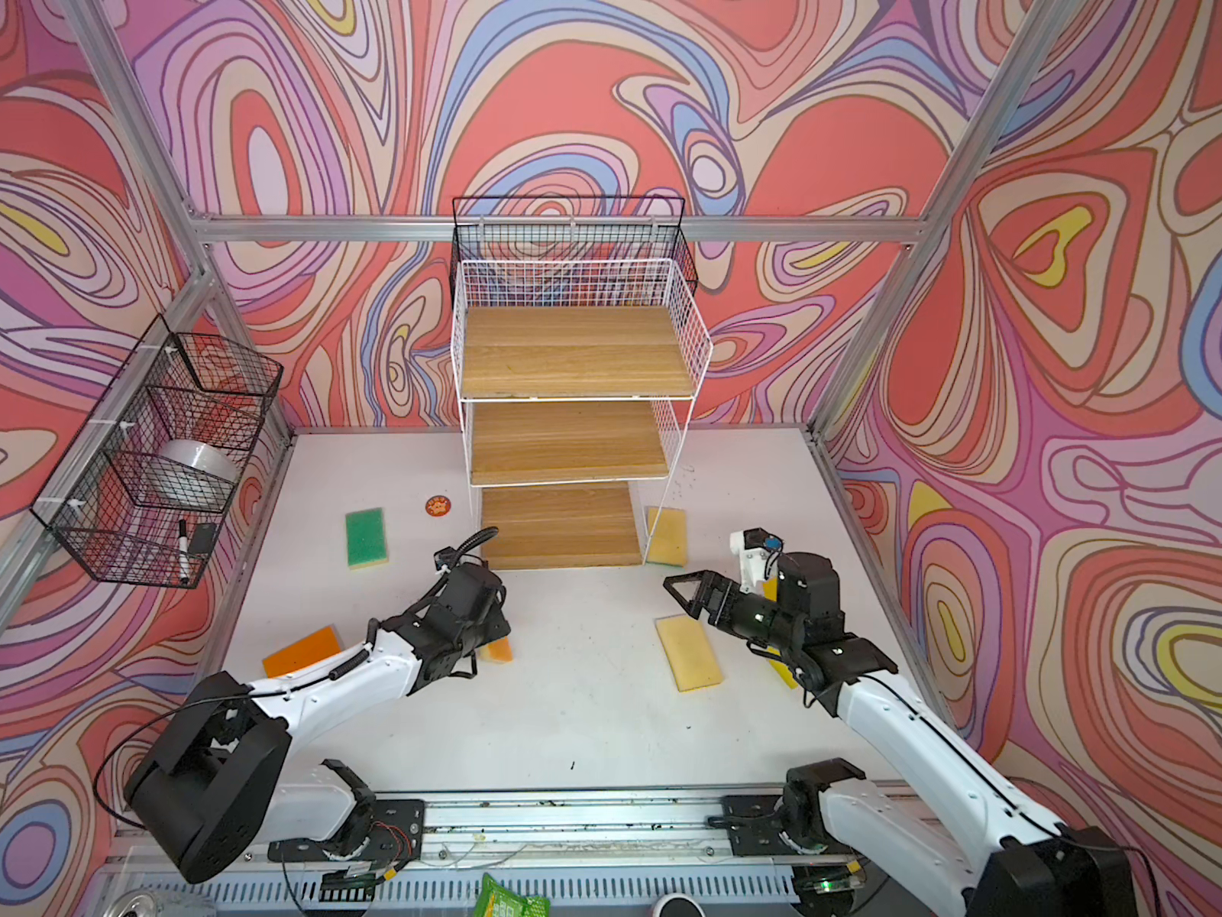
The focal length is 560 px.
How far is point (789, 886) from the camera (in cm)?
71.4
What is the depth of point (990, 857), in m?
0.409
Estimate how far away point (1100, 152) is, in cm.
66.6
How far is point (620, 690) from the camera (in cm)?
87.7
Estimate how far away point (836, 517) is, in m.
1.106
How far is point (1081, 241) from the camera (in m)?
0.688
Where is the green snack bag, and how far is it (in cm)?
(493, 899), 68.2 cm
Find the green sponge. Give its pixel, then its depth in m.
(365, 529), 1.048 m
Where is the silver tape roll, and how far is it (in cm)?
(195, 463), 74.0 cm
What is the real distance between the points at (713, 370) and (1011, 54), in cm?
60.6
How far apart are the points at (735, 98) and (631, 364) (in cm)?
44.9
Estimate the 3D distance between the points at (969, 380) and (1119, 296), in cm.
22.1
